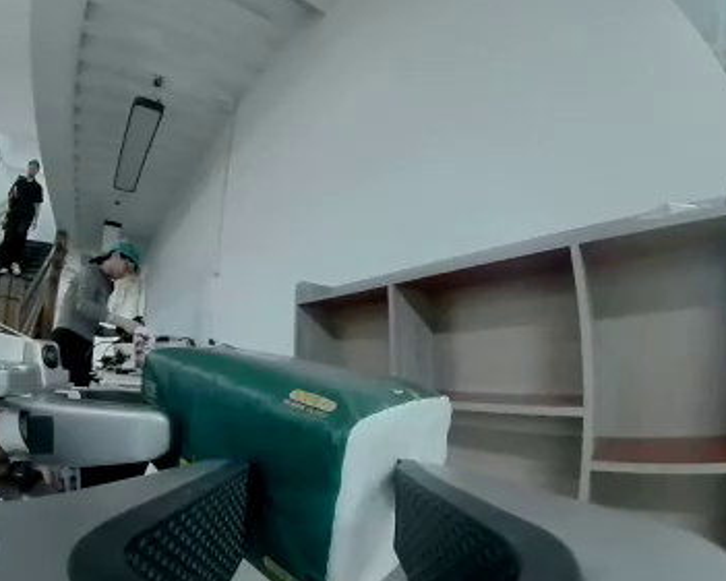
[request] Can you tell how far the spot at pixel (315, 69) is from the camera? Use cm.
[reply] 117.6
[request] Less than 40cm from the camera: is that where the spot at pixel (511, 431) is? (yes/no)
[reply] No
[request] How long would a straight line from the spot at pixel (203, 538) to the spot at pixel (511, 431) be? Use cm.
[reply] 55.7
